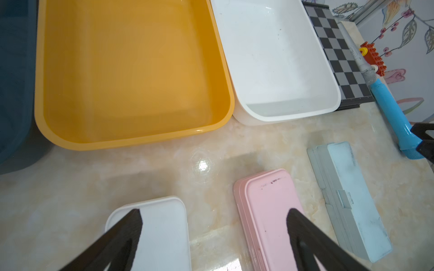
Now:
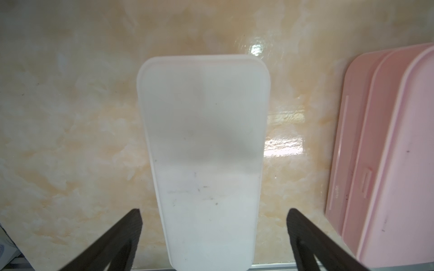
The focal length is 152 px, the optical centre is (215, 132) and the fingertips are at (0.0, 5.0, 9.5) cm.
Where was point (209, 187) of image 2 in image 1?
out of view
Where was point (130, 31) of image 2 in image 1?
[100, 189]
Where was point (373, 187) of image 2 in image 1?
[264, 262]
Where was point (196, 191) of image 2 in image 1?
out of view
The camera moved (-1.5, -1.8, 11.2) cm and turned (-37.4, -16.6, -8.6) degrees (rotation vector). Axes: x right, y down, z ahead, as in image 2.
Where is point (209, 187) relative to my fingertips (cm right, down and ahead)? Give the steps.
Match in image 1: out of view, so can't triangulate
Estimated depth ≈ 11.8 cm
Right of the camera ≈ -0.4 cm
Down from the camera ≈ 4.1 cm
Offset = (right, down, depth) - fingertips = (-0.4, 4.1, 11.8) - (0.0, 5.0, 9.5) = (-0.4, -0.9, 2.3) cm
Is that point where the fingertips would close? no
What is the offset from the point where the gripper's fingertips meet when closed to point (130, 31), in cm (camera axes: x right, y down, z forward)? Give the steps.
Match in image 1: (100, 189)
Lens distortion: small, but non-square pixels can throw off triangulation
Estimated depth ≈ 14.0 cm
Right of the camera ≈ -7.8 cm
Down from the camera ≈ -8.7 cm
Offset = (right, down, depth) - fingertips = (-7.8, -8.7, 14.0) - (0.0, 5.0, 9.5) = (-7.8, -13.7, 4.5) cm
Is that point where the fingertips would close? no
